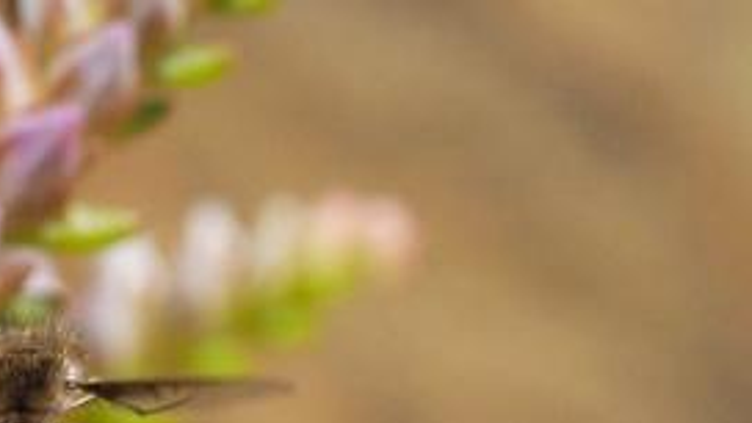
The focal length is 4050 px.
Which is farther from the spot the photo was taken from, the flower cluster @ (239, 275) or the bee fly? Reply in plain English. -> Of the two, the flower cluster @ (239, 275) and the bee fly, the farther is the flower cluster.
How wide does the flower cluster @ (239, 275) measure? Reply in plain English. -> The estimated width of the flower cluster @ (239, 275) is 0.3 in.
